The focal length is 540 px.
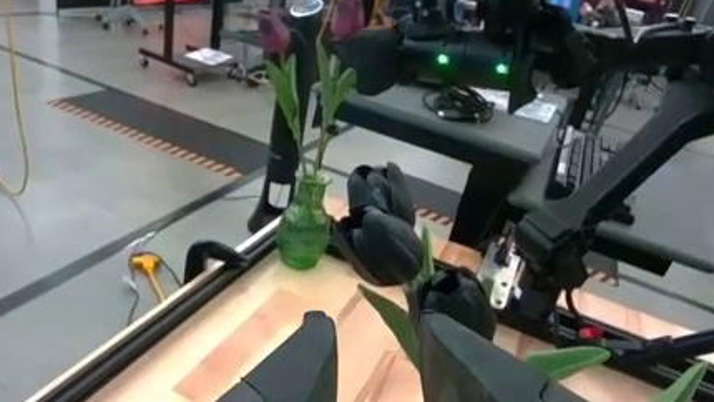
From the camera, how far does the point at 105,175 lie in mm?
2707

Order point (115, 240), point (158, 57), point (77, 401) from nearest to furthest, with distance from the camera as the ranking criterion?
point (77, 401) < point (115, 240) < point (158, 57)

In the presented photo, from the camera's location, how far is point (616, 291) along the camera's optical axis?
2.63 meters

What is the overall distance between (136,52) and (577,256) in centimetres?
489.7

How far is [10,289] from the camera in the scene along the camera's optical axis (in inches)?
70.96

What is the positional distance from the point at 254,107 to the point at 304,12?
6.811 ft

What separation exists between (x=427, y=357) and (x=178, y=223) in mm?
2480

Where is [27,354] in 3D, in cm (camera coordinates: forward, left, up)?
(155.9, 100.9, -46.8)

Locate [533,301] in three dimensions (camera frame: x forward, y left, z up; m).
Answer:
(0.727, -0.237, -0.136)

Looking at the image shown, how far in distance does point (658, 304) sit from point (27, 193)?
3.01 meters

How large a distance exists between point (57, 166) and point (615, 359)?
2.74 m

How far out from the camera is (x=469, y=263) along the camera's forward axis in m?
0.86

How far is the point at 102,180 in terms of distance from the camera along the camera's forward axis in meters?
2.65

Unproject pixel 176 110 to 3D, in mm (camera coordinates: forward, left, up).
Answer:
(3718, 1250, 624)

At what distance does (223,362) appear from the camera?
0.56m

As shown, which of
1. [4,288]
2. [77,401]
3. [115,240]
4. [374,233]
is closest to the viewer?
[374,233]

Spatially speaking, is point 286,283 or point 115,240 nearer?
point 286,283

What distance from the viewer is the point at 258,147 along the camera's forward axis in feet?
11.22

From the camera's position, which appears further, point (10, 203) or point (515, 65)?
point (10, 203)

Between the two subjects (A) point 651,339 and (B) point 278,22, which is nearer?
(B) point 278,22

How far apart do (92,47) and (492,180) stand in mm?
4619

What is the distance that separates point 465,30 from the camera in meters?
0.53

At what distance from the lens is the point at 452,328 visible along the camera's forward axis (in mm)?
96
